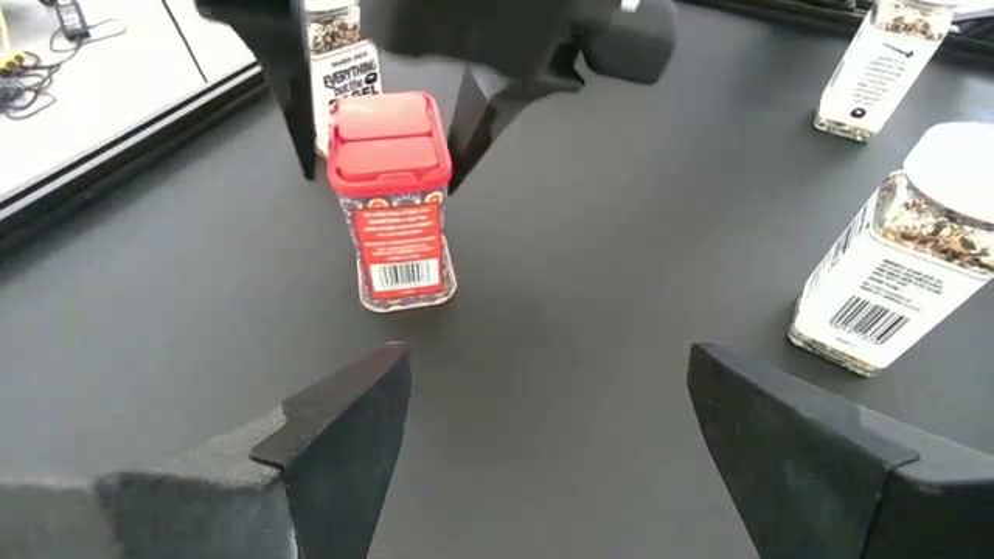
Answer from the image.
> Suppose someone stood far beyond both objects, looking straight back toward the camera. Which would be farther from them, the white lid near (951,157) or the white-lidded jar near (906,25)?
the white lid
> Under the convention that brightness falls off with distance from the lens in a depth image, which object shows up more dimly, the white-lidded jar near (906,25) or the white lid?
the white-lidded jar
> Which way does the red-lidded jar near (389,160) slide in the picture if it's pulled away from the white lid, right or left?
left
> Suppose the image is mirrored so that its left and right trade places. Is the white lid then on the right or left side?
left
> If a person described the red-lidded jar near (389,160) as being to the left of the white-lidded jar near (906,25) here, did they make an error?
no
